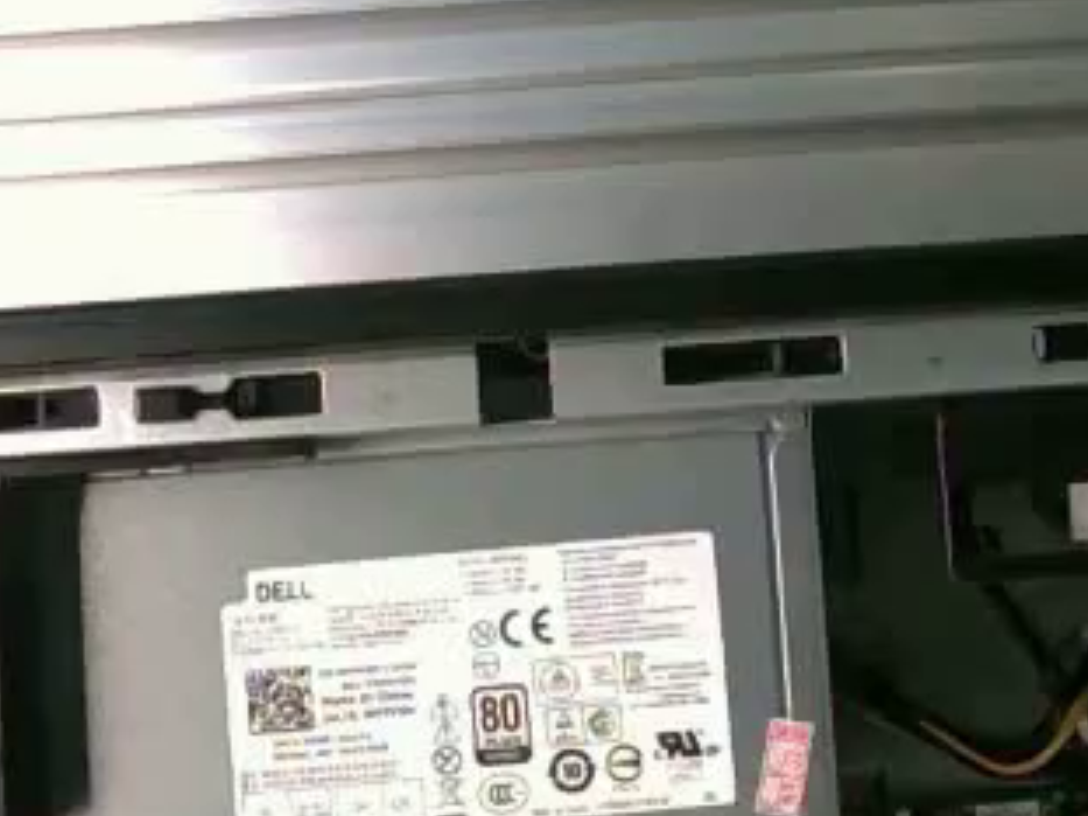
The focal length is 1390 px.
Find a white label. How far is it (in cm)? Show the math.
Position in the image: (537, 681)
Edges: (232, 710), (724, 668)
Span in the image = √((724 - 232)² + (710 - 668)²) = 494 px
Physical span ≈ 7.6 cm
Distance = focal length × physical span / span in the image = 1390 × 7.6 / 494 = 21.4 cm
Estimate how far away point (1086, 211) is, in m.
0.382
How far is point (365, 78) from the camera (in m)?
0.381
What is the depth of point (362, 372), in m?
0.207
